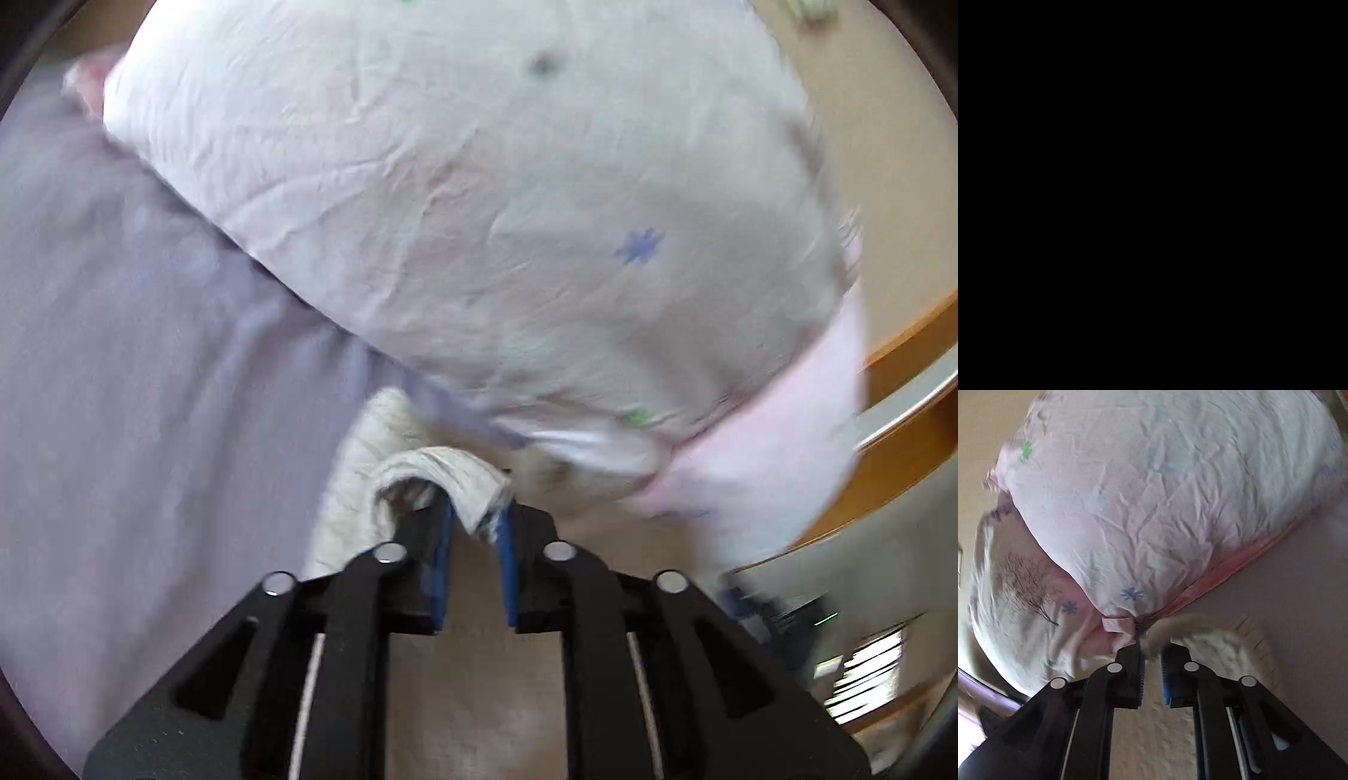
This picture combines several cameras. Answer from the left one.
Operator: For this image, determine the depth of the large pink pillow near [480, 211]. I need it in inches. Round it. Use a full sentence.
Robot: The distance between the camera and the large pink pillow near [480, 211] comes out to 5 in.
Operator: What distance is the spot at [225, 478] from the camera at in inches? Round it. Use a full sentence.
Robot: The spot at [225, 478] appears at a camera distance of 4 in.
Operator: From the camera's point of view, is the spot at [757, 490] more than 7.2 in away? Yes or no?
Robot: Yes
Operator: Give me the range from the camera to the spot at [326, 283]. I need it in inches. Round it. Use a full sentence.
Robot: The spot at [326, 283] sits 5 in from the camera.
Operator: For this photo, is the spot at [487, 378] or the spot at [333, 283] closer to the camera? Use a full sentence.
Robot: Measured from the camera, the closer of the spot at [487, 378] and the spot at [333, 283] is the spot at [333, 283].
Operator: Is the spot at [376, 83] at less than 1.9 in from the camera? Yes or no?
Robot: No
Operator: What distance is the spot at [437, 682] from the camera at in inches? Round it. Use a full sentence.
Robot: From the viewpoint of this photo, the spot at [437, 682] is 5 in away.
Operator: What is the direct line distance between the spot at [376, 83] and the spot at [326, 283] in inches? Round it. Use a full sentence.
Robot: The spot at [376, 83] and the spot at [326, 283] are 3 in apart.
